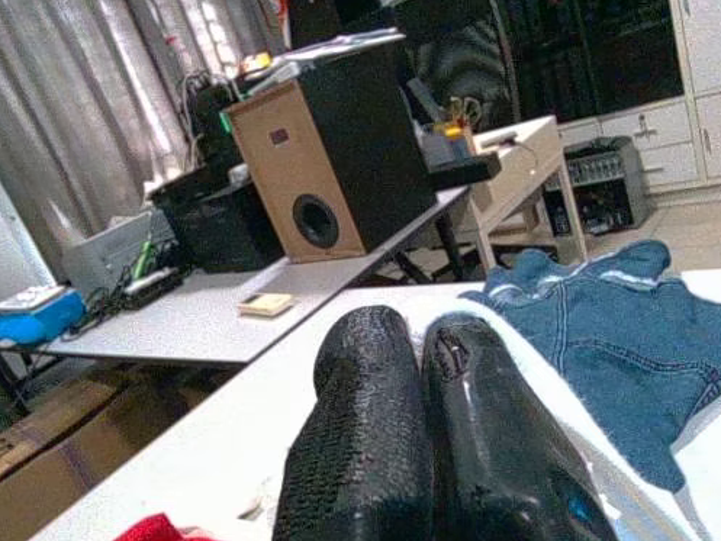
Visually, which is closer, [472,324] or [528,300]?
[472,324]

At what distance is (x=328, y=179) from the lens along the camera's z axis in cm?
105.1

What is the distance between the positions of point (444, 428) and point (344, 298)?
2.843 feet

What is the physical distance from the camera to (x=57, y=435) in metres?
1.285

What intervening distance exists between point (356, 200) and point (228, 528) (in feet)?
2.313

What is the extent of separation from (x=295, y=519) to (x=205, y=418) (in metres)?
0.712

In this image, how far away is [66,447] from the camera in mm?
1260

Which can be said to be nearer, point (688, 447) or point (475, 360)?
point (475, 360)

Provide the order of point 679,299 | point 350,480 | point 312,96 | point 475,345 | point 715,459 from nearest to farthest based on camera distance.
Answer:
point 350,480 → point 475,345 → point 715,459 → point 679,299 → point 312,96

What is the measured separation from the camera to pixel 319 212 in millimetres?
1117

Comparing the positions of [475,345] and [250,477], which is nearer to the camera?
[475,345]

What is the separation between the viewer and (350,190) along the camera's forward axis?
41.70 inches

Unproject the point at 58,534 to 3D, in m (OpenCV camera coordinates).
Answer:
(-0.314, 0.275, 0.603)

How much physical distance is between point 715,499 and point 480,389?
0.377m

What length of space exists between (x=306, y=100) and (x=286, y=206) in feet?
0.753

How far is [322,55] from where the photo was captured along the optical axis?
103.5 centimetres

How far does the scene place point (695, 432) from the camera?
0.414 m

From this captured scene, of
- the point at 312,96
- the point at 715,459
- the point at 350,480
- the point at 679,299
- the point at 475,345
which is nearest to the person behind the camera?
the point at 350,480

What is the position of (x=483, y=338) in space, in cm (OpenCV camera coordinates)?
(1.7, 1.0, 8.1)

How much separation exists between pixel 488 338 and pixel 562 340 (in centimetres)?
46.8

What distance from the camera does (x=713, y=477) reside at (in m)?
0.374

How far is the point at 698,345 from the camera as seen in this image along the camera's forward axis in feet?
1.563

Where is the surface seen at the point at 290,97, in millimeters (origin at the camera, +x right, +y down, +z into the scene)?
(-120, -295, 1016)
